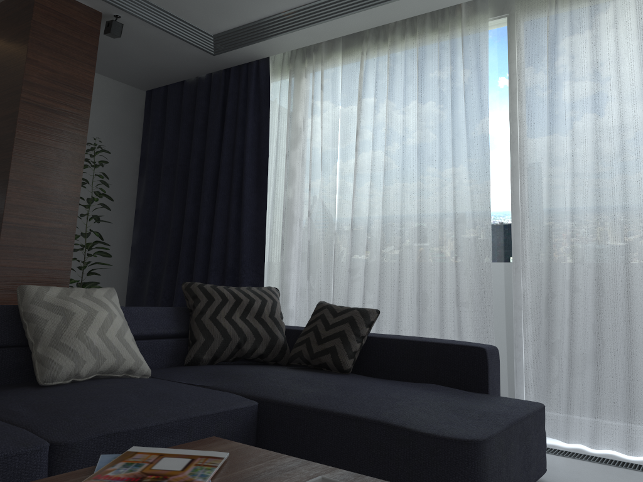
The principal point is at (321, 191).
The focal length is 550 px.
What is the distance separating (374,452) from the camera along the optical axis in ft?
6.07

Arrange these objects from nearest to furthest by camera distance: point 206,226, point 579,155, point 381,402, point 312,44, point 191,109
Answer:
point 381,402 → point 579,155 → point 312,44 → point 206,226 → point 191,109

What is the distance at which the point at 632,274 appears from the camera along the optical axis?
2755 mm

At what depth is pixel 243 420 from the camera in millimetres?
2034

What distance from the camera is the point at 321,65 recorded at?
4186mm

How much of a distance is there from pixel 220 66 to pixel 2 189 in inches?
80.1

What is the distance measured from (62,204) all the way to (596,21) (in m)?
3.33

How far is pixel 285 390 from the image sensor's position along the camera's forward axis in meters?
2.23

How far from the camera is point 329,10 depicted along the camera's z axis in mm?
3657

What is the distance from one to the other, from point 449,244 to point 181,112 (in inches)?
108

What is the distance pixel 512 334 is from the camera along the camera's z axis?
320cm

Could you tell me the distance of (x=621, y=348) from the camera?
2743 millimetres

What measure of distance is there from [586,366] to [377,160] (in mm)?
1775

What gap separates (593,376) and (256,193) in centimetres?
260

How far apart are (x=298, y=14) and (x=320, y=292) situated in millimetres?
1921

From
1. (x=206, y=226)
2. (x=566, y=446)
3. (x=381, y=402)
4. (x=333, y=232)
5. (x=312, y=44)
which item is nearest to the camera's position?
(x=381, y=402)

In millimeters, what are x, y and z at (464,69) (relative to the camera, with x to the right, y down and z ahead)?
(906, -768, 3503)

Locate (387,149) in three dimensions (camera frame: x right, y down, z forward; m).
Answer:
(0.44, -0.29, 3.72)

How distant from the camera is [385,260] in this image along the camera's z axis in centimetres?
361

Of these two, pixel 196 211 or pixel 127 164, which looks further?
pixel 127 164

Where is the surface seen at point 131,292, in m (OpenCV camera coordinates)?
(-1.70, 0.91, 4.97)

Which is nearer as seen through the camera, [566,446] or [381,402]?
[381,402]

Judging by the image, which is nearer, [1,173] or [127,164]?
[1,173]
